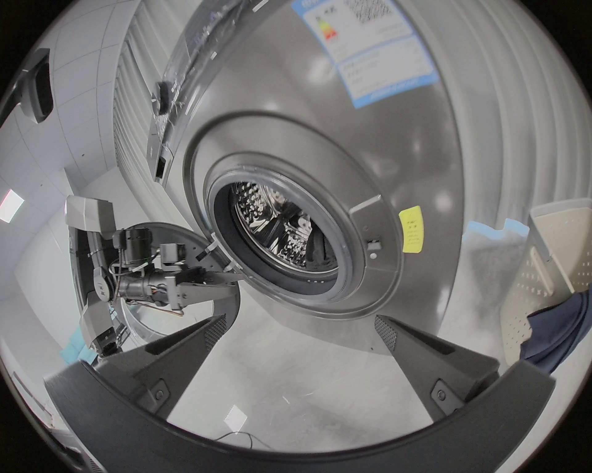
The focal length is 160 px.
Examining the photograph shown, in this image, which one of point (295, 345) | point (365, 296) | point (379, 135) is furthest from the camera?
point (295, 345)

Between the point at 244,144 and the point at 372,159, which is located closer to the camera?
the point at 372,159

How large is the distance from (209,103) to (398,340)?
0.915 feet

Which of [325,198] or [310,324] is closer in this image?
[325,198]

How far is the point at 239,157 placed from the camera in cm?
19.4

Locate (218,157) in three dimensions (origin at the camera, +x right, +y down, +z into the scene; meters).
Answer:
(-0.116, -0.119, 0.211)

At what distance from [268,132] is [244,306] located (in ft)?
3.277

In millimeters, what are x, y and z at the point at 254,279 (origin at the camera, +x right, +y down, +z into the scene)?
(-125, 131, 471)

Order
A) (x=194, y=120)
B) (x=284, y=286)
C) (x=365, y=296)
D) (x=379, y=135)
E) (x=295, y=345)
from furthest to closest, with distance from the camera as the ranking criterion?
1. (x=295, y=345)
2. (x=284, y=286)
3. (x=365, y=296)
4. (x=194, y=120)
5. (x=379, y=135)

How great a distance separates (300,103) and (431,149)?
0.111 metres

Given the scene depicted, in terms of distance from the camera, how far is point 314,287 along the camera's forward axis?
37.0 cm

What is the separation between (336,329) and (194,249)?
0.436 meters

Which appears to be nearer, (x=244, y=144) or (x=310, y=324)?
(x=244, y=144)

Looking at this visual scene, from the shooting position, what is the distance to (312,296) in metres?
0.337

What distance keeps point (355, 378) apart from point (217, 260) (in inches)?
21.64

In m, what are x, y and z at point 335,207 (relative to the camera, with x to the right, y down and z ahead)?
(0.045, -0.032, 0.176)

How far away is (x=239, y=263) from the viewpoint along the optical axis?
42.7 centimetres

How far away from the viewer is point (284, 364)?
0.522 metres

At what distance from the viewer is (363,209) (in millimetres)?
157

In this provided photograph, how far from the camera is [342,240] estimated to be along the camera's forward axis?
7.65 inches

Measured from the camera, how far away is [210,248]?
398 millimetres

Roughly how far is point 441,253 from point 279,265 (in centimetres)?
38.4

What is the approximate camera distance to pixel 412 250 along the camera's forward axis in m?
0.148
